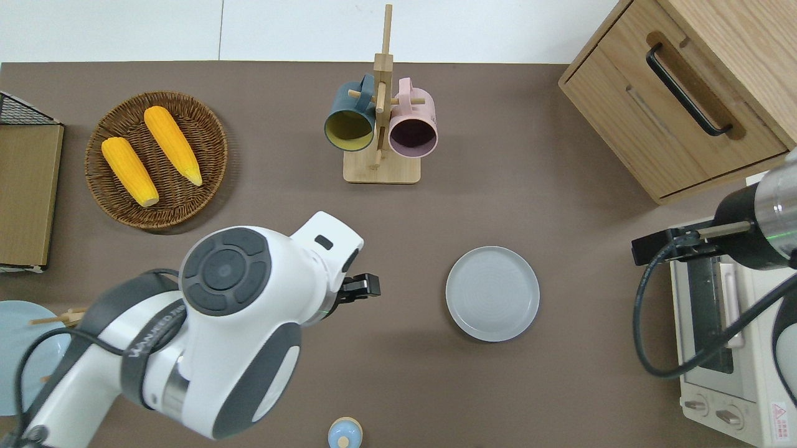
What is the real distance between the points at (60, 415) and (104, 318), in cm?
7.6
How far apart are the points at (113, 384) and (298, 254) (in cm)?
18.5
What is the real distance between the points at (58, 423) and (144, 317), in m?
0.096
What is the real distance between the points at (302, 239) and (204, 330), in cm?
16.7
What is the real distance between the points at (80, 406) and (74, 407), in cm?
0.5
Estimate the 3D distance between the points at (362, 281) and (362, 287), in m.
0.008
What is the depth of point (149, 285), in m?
0.380
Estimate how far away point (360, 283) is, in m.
0.555
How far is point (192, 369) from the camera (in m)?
0.329
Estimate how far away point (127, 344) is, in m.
0.346
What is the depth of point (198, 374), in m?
0.329
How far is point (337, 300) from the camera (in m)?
0.518
